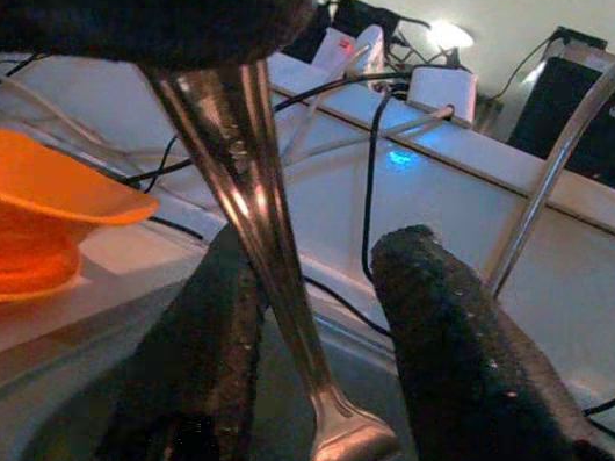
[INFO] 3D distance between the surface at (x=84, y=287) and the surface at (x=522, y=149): 51.4 centimetres
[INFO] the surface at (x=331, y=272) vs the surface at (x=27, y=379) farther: the surface at (x=331, y=272)
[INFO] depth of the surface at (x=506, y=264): 45.4 centimetres
